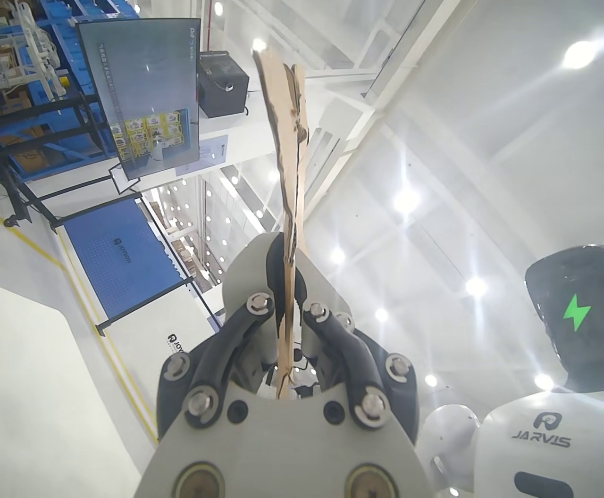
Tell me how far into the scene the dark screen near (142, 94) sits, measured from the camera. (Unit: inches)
66.8 inches or so.
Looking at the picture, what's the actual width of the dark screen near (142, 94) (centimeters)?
Somewhere near 76.7 centimeters.
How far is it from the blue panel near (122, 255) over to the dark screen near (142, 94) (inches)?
Approximately 77.3 inches.
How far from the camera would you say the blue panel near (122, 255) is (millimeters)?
Approximately 2814 millimeters.
